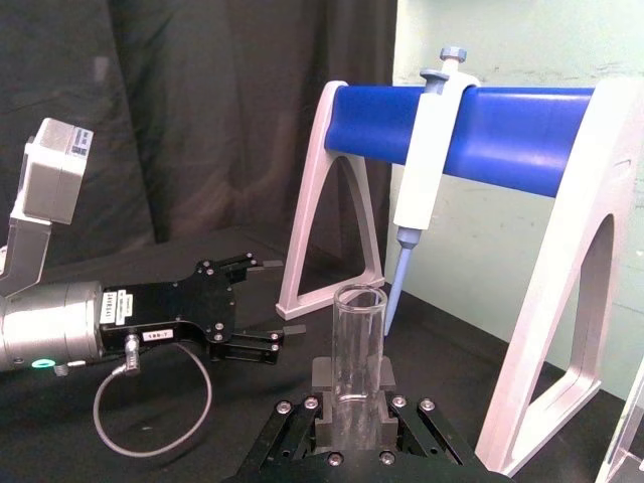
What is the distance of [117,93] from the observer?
0.600 m

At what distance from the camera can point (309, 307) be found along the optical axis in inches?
20.20

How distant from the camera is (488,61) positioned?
67.0 cm

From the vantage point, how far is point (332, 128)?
0.439 meters

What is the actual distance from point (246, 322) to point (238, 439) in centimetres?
17.1

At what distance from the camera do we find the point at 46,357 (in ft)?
0.877

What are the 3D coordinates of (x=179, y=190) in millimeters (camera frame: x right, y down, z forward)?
(-260, -95, 726)

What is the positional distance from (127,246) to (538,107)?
65.7cm

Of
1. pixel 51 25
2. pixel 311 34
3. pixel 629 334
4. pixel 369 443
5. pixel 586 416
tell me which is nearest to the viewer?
pixel 369 443

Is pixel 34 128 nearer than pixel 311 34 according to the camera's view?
Yes

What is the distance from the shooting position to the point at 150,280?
0.595m

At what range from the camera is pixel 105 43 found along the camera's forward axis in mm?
569

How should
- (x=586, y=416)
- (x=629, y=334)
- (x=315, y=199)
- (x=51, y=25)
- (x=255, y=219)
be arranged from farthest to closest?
(x=255, y=219) > (x=629, y=334) > (x=51, y=25) > (x=315, y=199) > (x=586, y=416)

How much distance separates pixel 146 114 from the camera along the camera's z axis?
25.37 inches

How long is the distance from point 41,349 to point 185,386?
15.3 cm

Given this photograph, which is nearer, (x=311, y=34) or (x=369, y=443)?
(x=369, y=443)

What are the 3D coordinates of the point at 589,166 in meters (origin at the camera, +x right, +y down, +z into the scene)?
(0.158, -0.045, 0.231)

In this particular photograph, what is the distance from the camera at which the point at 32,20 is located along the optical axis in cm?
51.5

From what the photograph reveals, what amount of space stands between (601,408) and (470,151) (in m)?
0.273

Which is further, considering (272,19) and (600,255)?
(272,19)

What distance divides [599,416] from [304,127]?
25.68 inches

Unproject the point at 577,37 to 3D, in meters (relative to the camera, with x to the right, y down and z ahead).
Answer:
(0.368, -0.295, 0.565)

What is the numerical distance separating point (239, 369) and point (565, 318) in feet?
2.004
